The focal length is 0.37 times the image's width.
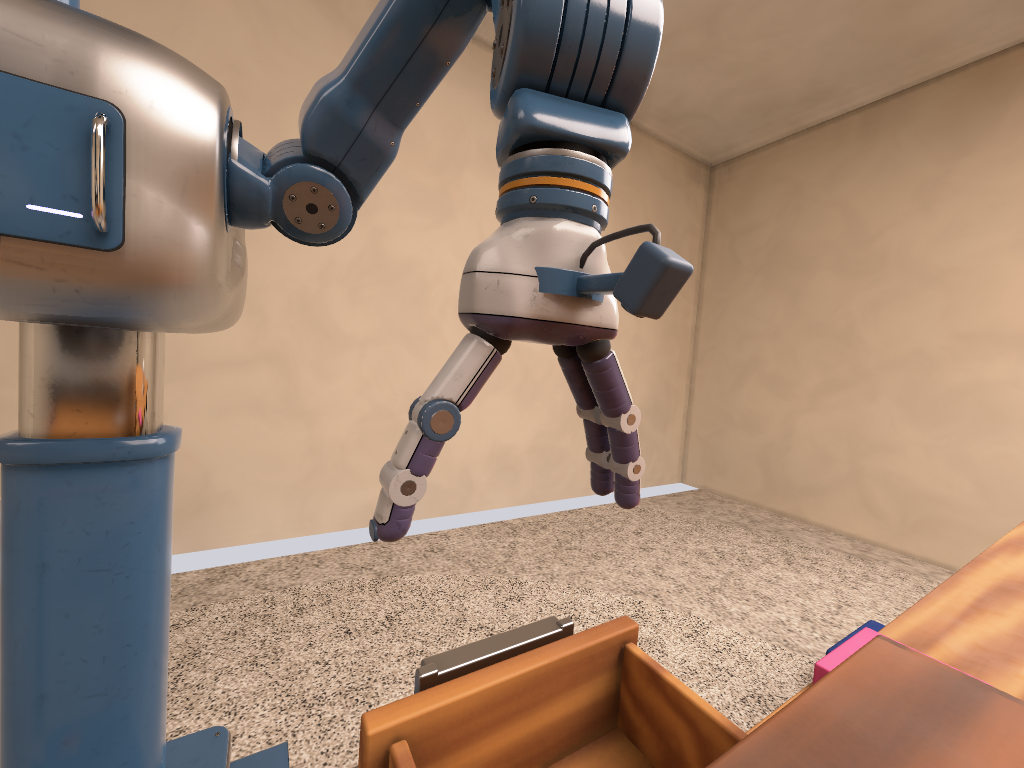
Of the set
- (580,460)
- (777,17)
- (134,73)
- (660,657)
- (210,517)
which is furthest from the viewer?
(580,460)

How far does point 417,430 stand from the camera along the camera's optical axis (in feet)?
0.619

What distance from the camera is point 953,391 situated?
2406 mm

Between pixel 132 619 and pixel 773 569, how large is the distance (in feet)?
8.772

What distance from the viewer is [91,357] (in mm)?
502

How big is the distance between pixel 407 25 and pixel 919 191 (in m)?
3.564

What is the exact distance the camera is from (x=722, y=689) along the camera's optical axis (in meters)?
1.336

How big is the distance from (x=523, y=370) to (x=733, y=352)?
6.484ft

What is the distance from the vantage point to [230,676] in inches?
48.87

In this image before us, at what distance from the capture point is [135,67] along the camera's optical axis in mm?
344

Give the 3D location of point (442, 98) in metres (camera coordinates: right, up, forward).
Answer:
(-0.415, 1.705, 2.419)

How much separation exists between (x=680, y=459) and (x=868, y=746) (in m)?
4.105

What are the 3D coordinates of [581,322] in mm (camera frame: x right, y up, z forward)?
(35, 31, 204)

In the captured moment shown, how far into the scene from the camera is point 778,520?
304.5 centimetres

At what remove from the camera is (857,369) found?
2797 millimetres

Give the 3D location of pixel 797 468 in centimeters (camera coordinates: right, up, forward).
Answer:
(217.4, -64.3, 308.4)

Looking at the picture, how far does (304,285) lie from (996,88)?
4025 mm

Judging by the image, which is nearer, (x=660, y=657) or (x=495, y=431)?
(x=660, y=657)

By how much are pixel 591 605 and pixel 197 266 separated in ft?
6.093

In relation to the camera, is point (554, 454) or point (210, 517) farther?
point (554, 454)

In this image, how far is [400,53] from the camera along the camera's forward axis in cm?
40.0

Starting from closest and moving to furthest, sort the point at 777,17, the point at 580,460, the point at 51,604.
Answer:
the point at 51,604, the point at 777,17, the point at 580,460

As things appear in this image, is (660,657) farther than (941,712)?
Yes
